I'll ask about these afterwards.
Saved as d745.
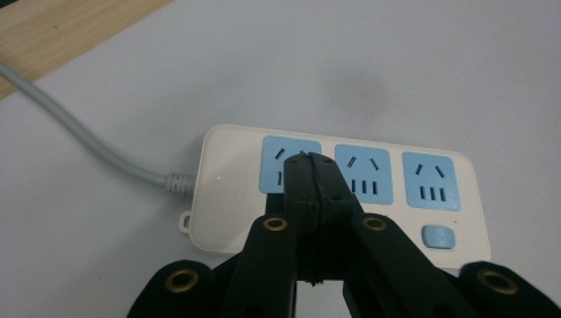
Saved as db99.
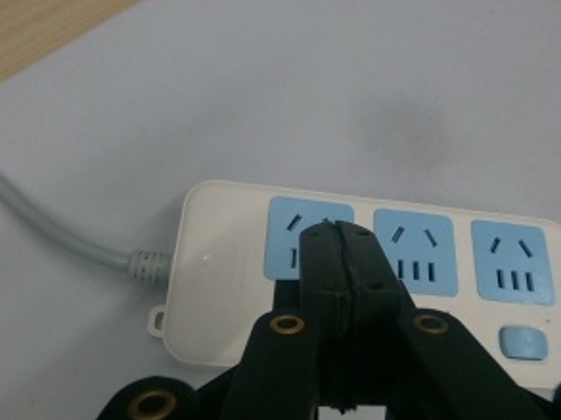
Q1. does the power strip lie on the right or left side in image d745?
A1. right

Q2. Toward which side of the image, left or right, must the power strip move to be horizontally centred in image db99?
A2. left

